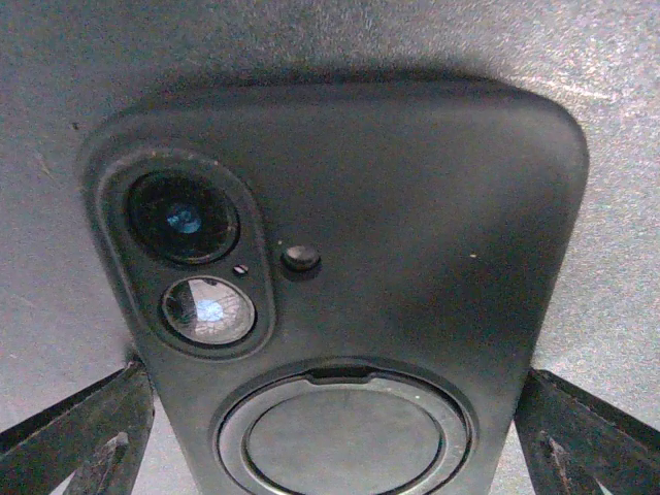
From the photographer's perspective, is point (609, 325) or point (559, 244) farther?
point (609, 325)

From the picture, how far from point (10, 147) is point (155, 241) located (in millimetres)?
28

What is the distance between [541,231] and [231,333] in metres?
0.055

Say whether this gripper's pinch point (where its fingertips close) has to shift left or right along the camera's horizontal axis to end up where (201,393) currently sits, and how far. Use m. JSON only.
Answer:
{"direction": "left", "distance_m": 0.027}

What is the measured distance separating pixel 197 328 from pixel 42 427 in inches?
1.09

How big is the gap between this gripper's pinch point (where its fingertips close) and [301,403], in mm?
16

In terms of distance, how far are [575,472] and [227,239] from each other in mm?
81

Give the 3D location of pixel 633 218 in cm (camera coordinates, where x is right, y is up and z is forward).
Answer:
(5.5, 0.6, 7.3)

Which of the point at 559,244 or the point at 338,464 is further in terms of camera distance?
the point at 338,464

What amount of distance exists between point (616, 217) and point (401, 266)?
0.139 ft

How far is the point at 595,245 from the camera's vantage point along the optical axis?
0.076m

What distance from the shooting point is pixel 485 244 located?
0.064m

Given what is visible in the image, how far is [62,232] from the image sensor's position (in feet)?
0.238

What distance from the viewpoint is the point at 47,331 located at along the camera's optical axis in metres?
0.085

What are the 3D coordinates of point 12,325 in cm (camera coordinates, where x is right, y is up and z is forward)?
(-6.7, -1.6, 8.4)

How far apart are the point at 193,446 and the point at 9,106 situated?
7.5cm

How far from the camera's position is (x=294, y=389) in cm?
7.8

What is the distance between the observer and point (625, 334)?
0.293ft

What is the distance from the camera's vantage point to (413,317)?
0.233ft

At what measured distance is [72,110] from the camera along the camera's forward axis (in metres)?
0.061

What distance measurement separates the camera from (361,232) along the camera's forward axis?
6.2 centimetres

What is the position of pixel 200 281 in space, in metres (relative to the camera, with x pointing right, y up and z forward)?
(-0.022, -0.005, 0.068)

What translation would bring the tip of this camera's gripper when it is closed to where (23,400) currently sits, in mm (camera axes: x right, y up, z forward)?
(-75, -3, 1)

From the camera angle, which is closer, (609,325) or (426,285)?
(426,285)
